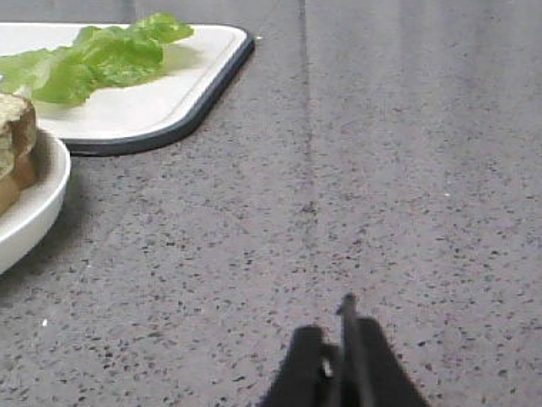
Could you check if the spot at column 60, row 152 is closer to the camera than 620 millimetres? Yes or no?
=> Yes.
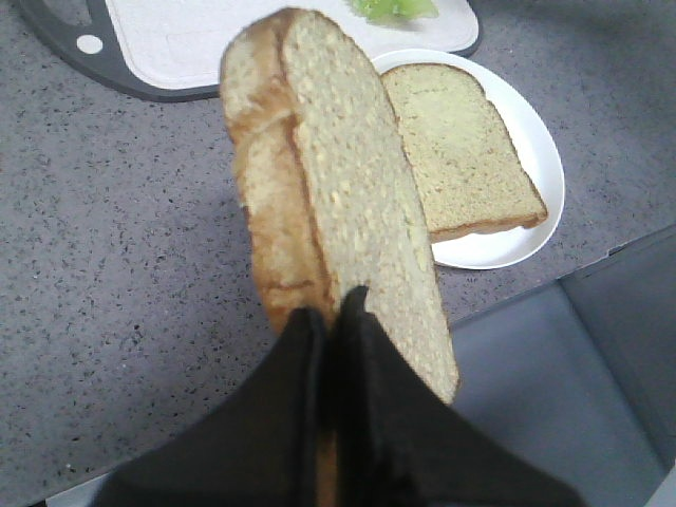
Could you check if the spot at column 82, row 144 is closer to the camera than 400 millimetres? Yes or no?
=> Yes.
